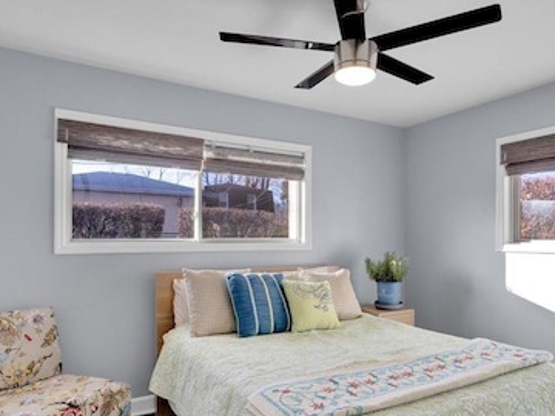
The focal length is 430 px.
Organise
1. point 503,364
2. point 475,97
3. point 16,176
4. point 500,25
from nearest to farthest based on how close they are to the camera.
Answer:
1. point 503,364
2. point 500,25
3. point 16,176
4. point 475,97

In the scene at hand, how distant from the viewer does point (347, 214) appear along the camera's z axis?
4.25m

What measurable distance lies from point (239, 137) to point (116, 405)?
2.24m

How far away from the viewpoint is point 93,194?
3280 millimetres

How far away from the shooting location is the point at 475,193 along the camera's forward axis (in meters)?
3.84

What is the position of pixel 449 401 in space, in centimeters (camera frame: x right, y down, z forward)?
(67, 76, 157)

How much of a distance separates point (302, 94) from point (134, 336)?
2.36 meters

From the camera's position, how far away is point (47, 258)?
3010 millimetres

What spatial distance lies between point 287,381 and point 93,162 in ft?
7.50

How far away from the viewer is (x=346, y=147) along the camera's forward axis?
431cm

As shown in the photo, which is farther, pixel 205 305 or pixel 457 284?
pixel 457 284

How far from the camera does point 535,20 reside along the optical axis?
2.41 m

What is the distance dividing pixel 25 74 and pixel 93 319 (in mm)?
1697

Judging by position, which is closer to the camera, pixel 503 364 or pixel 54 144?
pixel 503 364

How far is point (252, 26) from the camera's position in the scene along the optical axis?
2610 mm

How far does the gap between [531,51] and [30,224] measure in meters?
3.48

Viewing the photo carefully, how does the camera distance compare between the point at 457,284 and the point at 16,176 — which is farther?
the point at 457,284

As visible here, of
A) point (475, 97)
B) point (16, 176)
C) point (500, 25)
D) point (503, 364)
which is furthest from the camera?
point (475, 97)

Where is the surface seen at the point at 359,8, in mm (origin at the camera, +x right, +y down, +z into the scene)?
(355, -829, 1861)

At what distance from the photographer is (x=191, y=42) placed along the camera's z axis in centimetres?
282

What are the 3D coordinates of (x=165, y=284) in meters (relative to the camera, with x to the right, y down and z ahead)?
(-0.82, 0.58, 3.24)

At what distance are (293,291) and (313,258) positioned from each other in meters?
1.10

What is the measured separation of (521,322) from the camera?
3.35m
